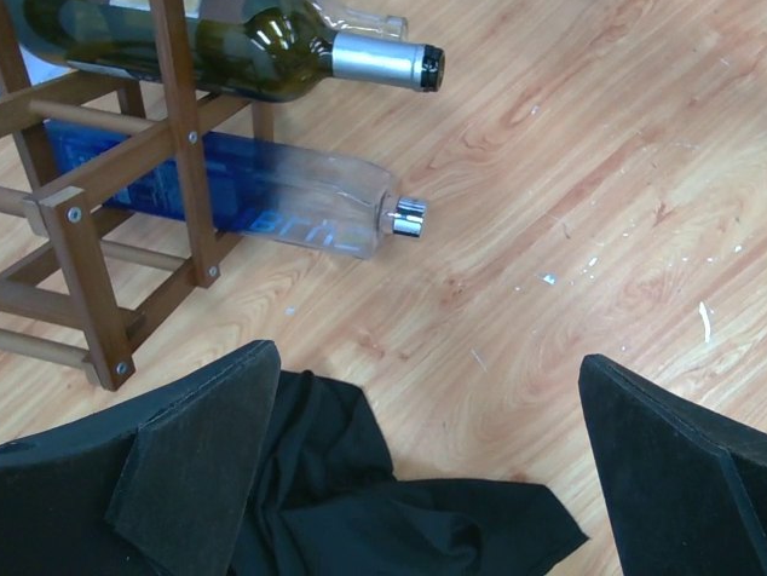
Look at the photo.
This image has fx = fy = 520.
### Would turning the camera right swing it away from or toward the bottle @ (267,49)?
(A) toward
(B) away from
B

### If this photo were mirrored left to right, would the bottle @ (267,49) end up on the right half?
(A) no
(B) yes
B

